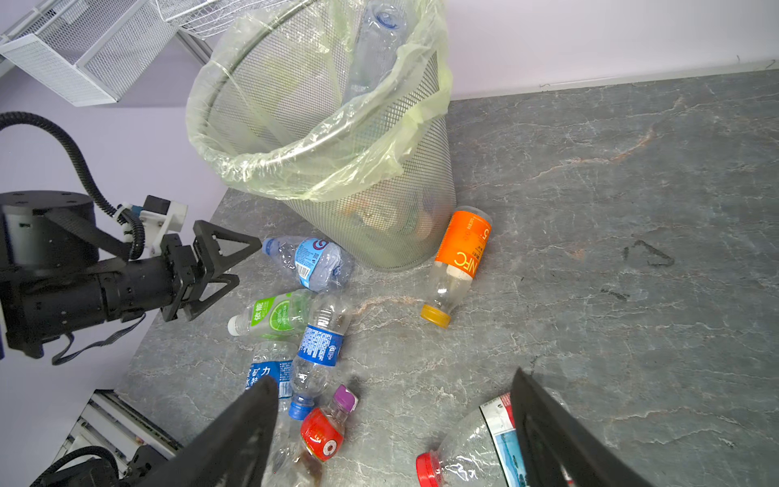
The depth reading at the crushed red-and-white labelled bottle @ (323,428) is 33.7 cm.
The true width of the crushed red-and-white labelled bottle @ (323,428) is 4.8 cm.
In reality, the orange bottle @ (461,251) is 5.5 cm wide.
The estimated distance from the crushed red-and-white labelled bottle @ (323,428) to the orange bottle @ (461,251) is 27.2 cm.
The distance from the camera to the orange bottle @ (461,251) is 36.6 cm.
